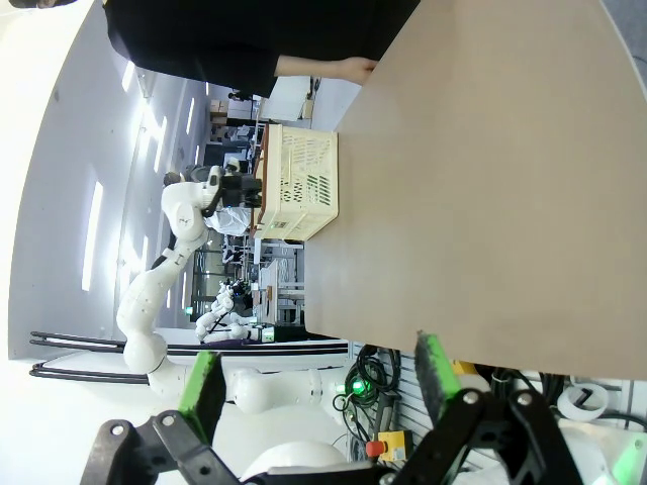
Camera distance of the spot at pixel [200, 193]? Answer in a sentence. From the lens, the spot at pixel [200, 193] is about 1.011 m away.
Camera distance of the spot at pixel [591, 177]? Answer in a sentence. From the lens, the spot at pixel [591, 177] is about 0.257 m away.
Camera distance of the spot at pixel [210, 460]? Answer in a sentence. From the lens, the spot at pixel [210, 460] is about 0.084 m away.
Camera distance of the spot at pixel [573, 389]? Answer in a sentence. From the lens, the spot at pixel [573, 389] is about 0.361 m away.
